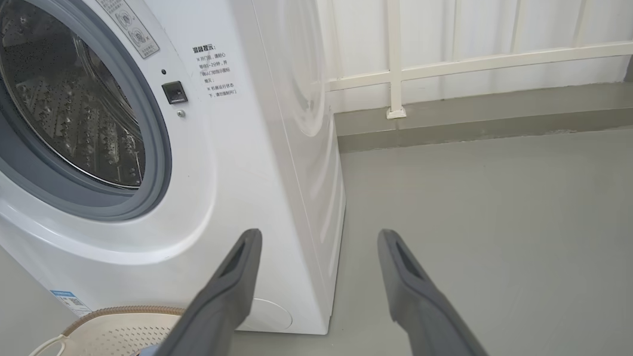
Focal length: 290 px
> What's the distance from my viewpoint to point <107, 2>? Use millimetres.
261 millimetres
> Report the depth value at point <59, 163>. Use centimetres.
46 centimetres
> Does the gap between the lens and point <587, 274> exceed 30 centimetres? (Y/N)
Y
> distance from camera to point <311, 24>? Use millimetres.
503 millimetres
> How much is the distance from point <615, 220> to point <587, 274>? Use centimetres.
19 centimetres
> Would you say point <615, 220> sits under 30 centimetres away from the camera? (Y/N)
N
